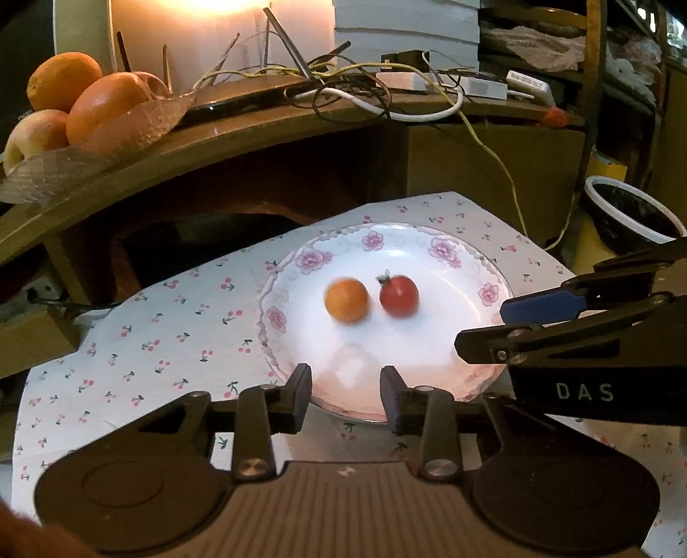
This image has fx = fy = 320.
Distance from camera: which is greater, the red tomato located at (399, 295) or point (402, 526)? The red tomato located at (399, 295).
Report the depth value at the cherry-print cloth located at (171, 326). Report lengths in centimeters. 25.6 cm.
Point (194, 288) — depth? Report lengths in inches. 11.4 in.
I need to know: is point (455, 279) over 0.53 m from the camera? No.
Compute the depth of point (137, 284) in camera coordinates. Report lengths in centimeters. 31.1 cm.
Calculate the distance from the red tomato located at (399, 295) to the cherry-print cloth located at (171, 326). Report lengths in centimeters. 19.8 cm.
